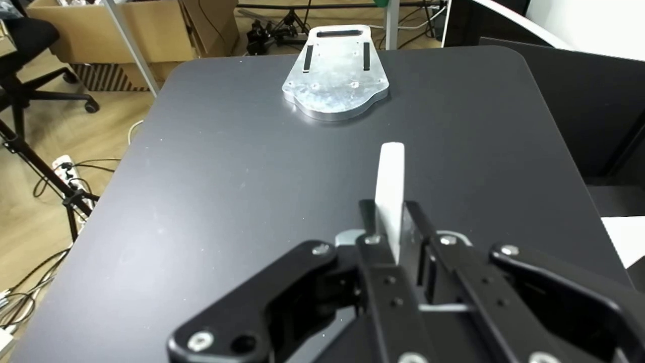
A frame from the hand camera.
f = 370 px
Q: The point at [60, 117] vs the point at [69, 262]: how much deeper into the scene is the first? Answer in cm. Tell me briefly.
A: By about 155.1cm.
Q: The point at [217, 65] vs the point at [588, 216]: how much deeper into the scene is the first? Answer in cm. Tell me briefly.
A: By about 30.9cm.
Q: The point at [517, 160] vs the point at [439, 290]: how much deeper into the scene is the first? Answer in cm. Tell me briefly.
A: By about 42.3cm.
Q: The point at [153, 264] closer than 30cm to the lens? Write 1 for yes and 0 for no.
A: 0
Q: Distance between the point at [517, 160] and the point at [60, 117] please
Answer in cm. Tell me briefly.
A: 233.1cm
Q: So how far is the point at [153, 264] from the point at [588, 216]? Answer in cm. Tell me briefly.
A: Around 56.7cm.
